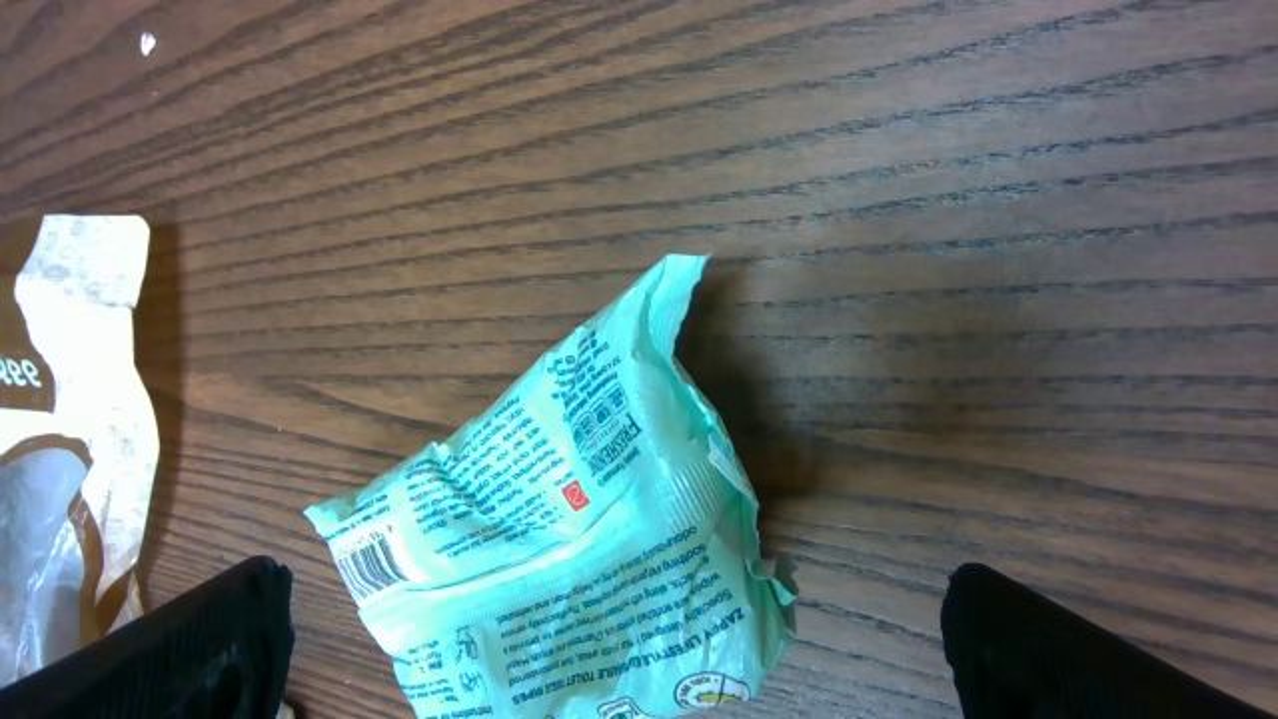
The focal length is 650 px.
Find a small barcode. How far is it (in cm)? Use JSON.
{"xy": [370, 570], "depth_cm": 14.1}
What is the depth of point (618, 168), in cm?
14.4
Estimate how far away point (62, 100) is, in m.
0.213
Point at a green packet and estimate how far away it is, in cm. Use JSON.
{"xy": [566, 590], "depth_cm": 12.0}
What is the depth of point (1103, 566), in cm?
11.6
